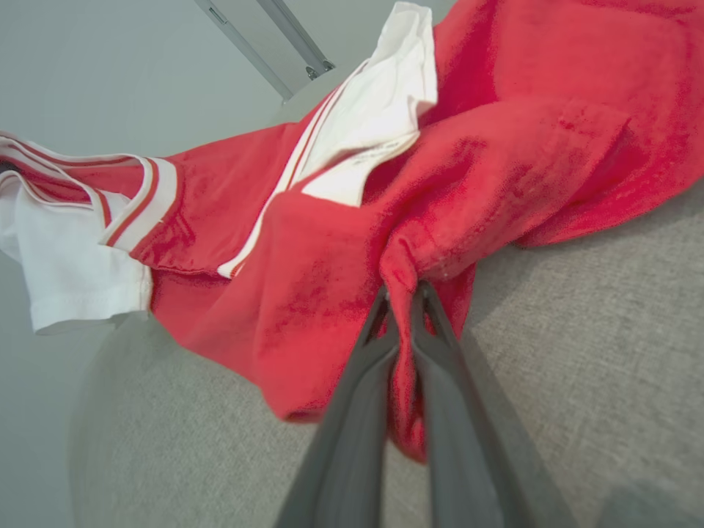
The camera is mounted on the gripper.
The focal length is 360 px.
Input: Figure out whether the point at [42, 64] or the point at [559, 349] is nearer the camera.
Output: the point at [559, 349]
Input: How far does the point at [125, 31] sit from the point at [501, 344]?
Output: It's about 82.8 cm.
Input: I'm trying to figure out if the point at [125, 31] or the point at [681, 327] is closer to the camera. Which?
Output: The nearer one is the point at [681, 327].
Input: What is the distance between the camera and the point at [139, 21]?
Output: Depth: 66.9 cm.
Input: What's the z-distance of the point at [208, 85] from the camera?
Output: 76.1 cm, roughly.
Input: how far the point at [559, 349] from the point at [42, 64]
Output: It's about 82.3 cm.
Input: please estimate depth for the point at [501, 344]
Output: Depth: 11.5 cm.
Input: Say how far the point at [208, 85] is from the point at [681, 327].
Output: My estimate is 86.2 cm.
